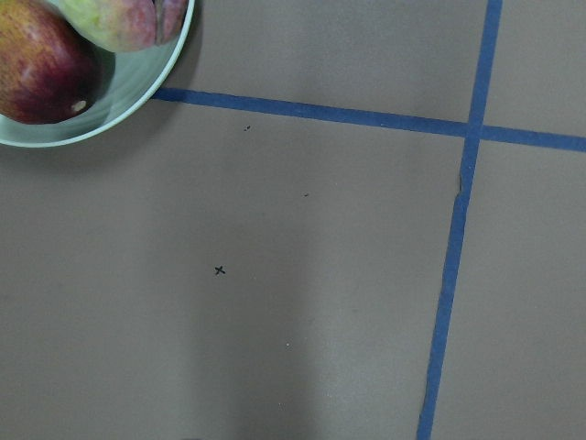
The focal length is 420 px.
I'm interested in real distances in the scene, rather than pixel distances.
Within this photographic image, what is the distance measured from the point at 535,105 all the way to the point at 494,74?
35 mm

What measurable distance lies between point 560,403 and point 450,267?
12.8 centimetres

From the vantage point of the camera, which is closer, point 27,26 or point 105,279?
point 27,26

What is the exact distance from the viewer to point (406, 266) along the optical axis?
30.7 cm

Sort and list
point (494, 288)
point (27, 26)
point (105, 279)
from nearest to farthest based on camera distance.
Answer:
point (27, 26), point (494, 288), point (105, 279)

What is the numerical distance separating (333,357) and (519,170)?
0.620 feet

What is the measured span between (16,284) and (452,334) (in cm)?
33.5

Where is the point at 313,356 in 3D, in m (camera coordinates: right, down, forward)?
(0.015, 0.103, 0.317)

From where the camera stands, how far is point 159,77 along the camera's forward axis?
281 millimetres

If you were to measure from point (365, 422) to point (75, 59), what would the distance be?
31.8 centimetres

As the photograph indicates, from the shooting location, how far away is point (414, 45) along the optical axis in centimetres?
29.7

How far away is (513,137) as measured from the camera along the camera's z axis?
29.6 cm

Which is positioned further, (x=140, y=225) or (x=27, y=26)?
(x=140, y=225)

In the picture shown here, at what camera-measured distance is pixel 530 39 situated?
29.1 centimetres

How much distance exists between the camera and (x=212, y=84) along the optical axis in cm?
31.0

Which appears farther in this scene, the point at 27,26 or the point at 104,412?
the point at 104,412

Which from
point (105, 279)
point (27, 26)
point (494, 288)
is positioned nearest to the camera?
point (27, 26)

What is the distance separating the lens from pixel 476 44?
293mm

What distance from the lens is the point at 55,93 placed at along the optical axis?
26.0 cm

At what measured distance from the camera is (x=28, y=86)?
251 mm

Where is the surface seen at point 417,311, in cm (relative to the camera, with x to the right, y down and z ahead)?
(9.0, 6.7, 30.9)

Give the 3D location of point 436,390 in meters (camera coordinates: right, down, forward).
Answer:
(0.104, 0.126, 0.311)

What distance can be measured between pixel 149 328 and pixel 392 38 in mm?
279
